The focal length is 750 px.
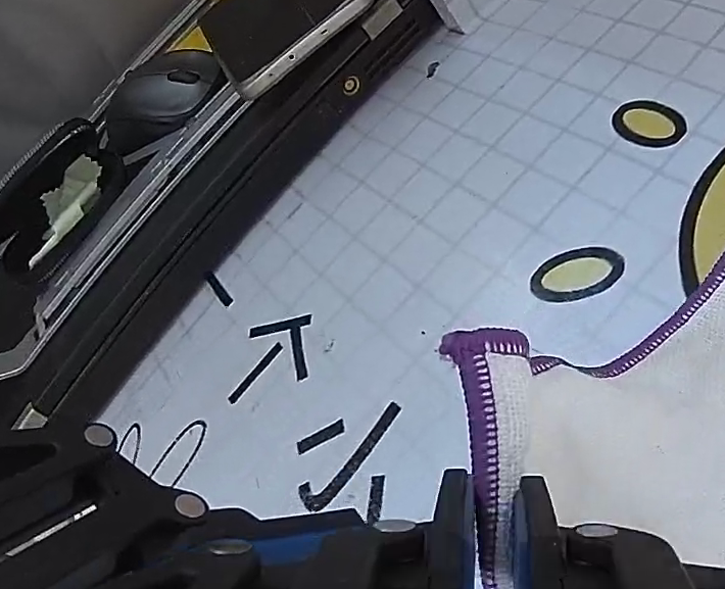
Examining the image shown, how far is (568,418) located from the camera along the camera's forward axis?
0.216m

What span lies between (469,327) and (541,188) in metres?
0.063

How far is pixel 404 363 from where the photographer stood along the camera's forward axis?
27.7 centimetres

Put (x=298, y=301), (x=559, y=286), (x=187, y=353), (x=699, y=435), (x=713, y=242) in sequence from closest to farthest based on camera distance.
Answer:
(x=699, y=435) < (x=713, y=242) < (x=559, y=286) < (x=298, y=301) < (x=187, y=353)

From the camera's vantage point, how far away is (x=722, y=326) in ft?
0.688

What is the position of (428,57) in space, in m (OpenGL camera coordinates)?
(0.032, 0.122, -0.381)

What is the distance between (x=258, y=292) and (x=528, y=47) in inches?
6.68

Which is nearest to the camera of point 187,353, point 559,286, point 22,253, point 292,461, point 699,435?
point 699,435

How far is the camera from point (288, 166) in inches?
14.92

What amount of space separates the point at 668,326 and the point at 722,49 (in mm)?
131

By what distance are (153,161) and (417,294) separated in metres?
0.173

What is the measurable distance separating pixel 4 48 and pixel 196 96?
174 millimetres

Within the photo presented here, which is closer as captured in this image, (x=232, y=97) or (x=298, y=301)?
(x=298, y=301)

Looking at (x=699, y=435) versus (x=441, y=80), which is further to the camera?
(x=441, y=80)

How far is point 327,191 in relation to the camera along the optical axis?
1.190 ft

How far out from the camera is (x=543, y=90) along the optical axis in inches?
12.44

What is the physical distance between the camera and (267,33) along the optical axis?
0.363 m

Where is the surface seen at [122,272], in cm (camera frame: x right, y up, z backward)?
(-12.0, 1.1, -36.5)

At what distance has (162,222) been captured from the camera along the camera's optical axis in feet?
1.201

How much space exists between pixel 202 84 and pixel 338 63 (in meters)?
0.080

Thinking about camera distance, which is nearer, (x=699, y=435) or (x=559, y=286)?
(x=699, y=435)

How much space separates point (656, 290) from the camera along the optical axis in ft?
0.762

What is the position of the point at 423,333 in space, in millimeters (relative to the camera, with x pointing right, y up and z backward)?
(22, -14, -280)
